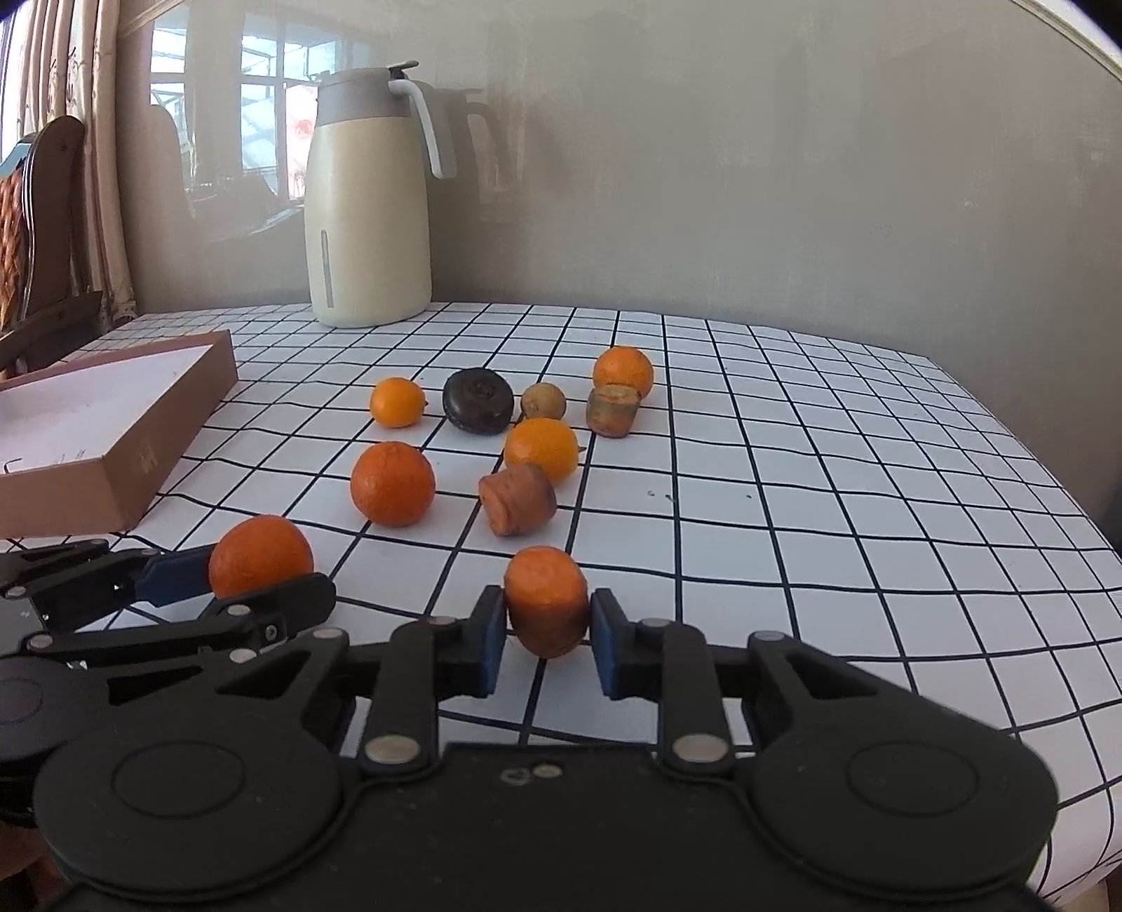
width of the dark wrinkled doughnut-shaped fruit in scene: 0.042 meters
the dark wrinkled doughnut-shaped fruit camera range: 0.298 meters
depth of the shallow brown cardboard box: 0.202 meters
